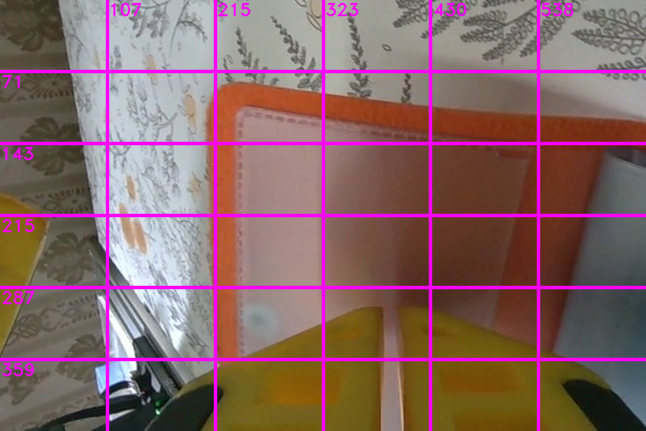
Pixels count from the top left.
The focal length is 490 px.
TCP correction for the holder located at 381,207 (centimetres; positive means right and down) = [-0.2, -1.8]
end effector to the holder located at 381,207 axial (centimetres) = 1.6
